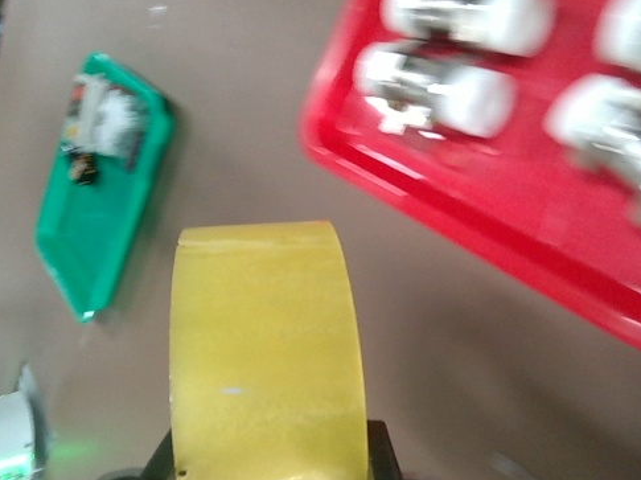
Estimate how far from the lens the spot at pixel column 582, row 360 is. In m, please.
0.304 meters

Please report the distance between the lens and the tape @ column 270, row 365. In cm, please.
12.7 centimeters

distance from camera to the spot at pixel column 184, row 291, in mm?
138 millimeters

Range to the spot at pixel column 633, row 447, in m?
0.281 meters

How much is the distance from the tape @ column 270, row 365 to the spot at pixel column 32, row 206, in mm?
989 millimeters

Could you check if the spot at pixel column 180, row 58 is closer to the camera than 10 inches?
no

